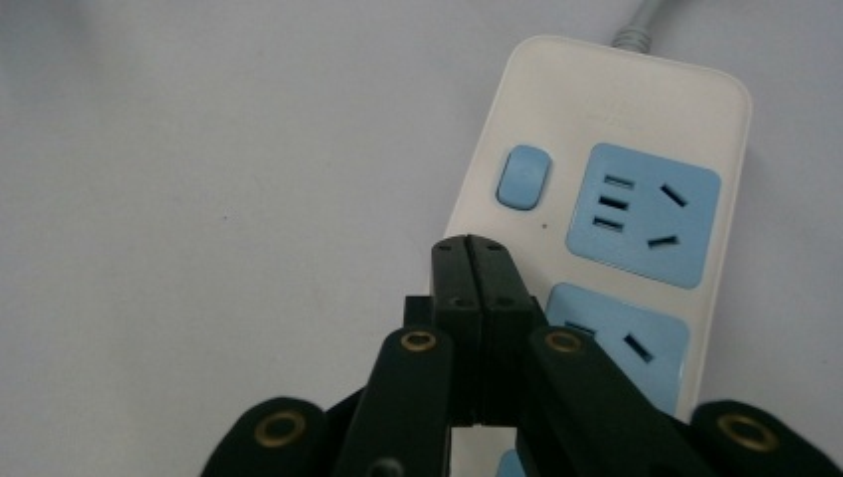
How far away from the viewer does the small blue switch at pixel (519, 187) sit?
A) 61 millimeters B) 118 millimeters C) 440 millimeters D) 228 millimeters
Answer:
B
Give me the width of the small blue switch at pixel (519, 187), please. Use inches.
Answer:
0.4 inches
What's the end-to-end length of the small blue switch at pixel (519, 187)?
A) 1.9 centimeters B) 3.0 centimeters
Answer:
A
